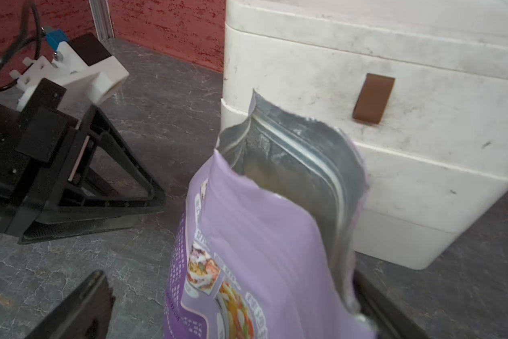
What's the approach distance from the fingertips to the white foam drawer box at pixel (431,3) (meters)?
Still 0.227 meters.
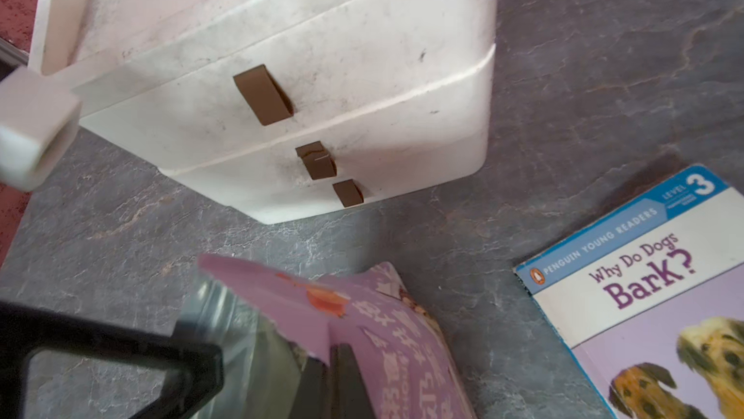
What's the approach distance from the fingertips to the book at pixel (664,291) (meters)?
Still 0.115 meters.
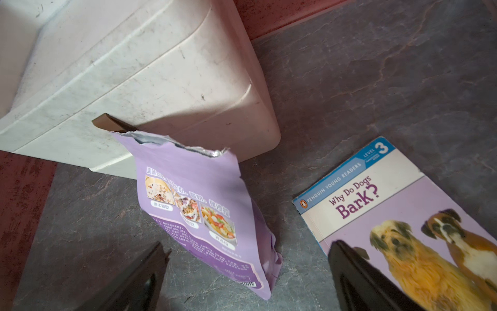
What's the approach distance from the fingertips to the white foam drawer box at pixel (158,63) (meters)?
Still 0.081 meters.
